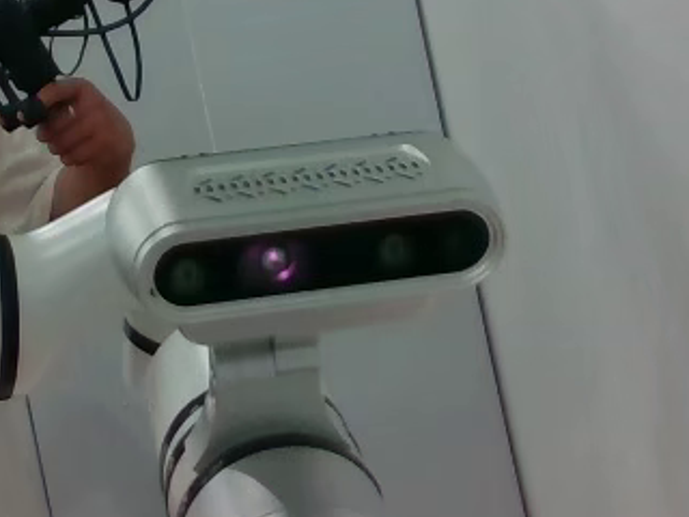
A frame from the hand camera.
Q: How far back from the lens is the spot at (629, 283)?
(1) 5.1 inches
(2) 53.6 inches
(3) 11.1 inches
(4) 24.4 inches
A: (2) 53.6 inches
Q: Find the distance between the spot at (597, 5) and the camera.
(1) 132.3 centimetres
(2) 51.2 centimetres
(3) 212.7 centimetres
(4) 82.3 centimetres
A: (1) 132.3 centimetres
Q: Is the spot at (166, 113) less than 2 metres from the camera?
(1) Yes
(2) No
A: (1) Yes
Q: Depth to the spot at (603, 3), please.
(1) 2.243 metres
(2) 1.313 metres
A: (2) 1.313 metres
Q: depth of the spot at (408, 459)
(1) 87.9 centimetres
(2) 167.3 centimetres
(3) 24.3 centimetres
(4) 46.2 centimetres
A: (2) 167.3 centimetres
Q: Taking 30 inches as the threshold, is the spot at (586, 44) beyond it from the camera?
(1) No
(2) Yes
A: (2) Yes
